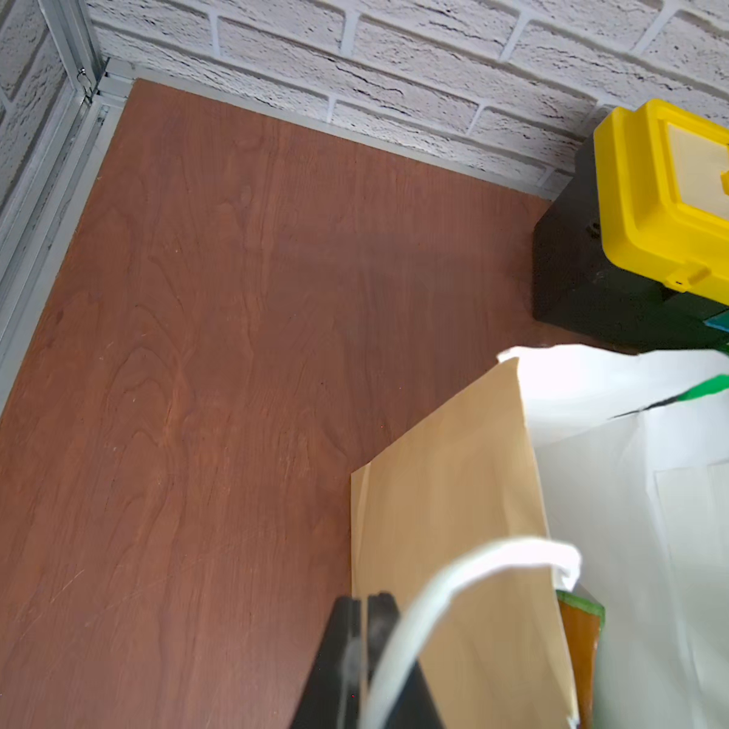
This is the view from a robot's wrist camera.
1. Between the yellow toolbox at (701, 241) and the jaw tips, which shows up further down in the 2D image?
In the 2D image, the jaw tips appear further down.
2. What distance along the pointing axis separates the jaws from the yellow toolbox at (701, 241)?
29.8cm.
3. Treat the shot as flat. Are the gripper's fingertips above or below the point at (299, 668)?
The gripper's fingertips appear above the point at (299, 668) in the shot.
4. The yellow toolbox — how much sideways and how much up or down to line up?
Shift 28.6cm to the right and 2.3cm up.
